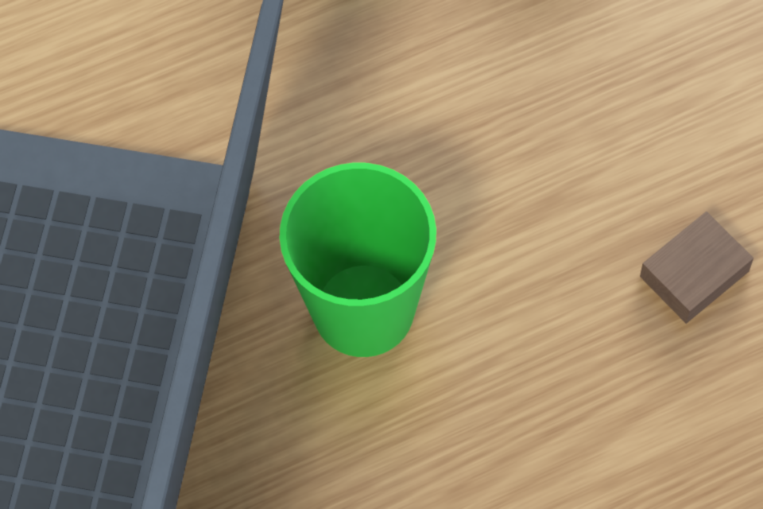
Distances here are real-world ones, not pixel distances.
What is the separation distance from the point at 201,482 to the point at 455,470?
0.122 metres

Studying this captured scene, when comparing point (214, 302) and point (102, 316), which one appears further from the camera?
point (102, 316)

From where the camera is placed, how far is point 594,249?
3.656ft

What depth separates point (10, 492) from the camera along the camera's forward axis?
1.056m

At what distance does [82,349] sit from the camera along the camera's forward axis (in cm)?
108.5

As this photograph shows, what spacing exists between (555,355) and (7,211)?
11.09 inches

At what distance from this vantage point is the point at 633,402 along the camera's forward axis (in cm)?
108.2

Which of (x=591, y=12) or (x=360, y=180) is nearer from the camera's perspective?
(x=360, y=180)

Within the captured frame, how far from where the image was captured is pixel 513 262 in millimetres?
1112

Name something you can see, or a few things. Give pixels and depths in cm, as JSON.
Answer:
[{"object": "cup", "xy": [359, 254], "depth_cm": 109.9}]

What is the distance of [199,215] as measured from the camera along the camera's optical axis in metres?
1.112

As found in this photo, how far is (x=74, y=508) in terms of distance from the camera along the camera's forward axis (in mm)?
1053

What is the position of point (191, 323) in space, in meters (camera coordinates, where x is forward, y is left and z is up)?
(0.881, 0.075, -0.027)

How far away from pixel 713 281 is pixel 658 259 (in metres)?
0.029

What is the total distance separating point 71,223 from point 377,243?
15.4cm

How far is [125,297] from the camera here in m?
1.095

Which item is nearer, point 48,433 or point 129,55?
point 48,433

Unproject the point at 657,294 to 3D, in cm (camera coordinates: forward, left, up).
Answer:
(110.3, -13.6, -2.0)
